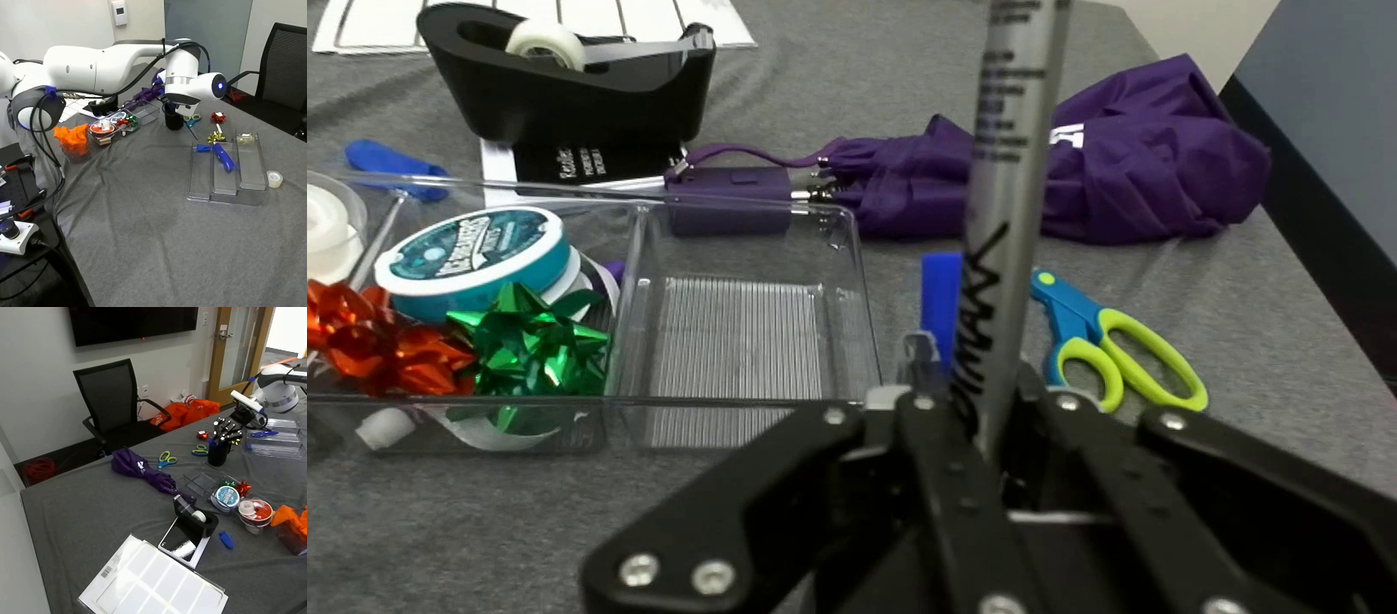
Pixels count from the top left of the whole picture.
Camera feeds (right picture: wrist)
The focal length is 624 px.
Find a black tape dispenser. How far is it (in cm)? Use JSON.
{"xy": [571, 94], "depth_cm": 36.8}
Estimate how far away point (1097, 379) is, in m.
0.361
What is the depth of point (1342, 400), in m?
0.387
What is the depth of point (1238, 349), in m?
0.400
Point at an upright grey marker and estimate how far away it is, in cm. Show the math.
Position in the image: (1013, 163)
Endpoints: (964, 220), (1038, 231)
Apparent span = sqrt((1038 - 964)^2 + (231 - 220)^2) = 75 px
Real span ≈ 1.4 cm
Distance from the camera = focal length * real span / apparent span = 624 * 1.4 / 75 = 11.6 cm
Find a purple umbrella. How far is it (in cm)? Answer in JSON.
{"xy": [1143, 178], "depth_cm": 41.6}
